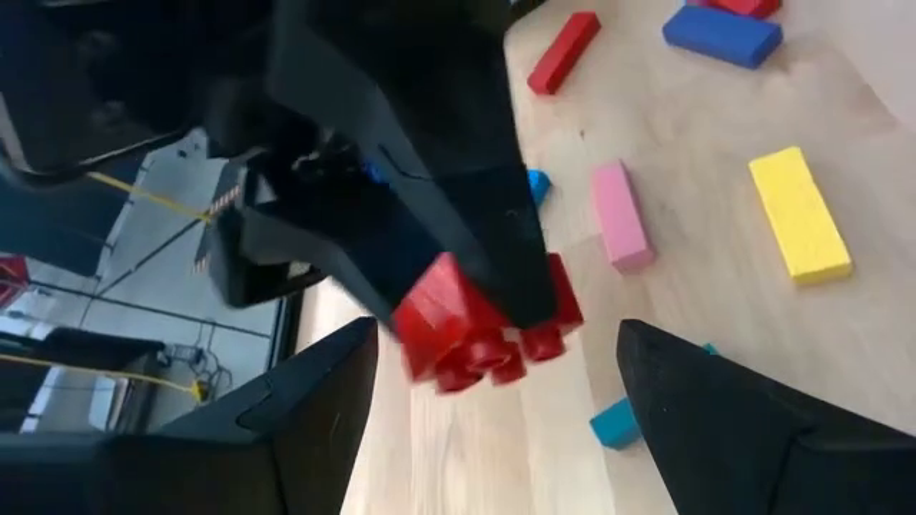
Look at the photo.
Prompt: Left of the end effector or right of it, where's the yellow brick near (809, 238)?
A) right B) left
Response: A

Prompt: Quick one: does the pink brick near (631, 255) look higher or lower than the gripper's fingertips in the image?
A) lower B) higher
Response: B

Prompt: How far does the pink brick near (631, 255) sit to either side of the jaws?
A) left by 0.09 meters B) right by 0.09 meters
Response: B

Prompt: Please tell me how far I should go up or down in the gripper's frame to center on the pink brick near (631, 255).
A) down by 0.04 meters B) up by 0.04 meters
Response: A

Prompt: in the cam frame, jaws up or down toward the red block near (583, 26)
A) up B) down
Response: A

